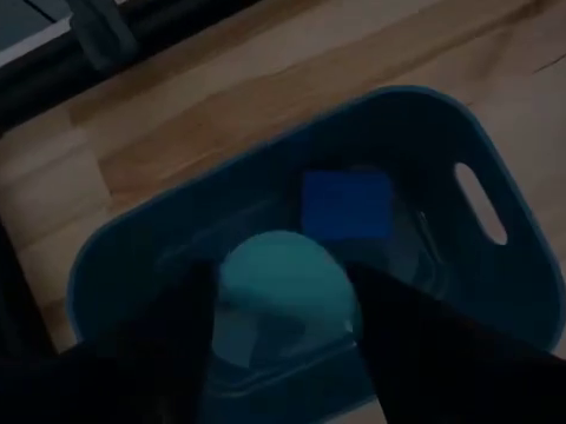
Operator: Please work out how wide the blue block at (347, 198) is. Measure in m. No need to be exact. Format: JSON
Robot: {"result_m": 0.04}
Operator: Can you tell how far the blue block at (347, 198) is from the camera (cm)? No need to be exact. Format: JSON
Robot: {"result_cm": 16}
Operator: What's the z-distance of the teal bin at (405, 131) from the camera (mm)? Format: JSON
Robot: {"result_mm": 149}
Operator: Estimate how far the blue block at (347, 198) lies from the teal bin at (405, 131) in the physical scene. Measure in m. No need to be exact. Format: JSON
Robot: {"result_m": 0.04}
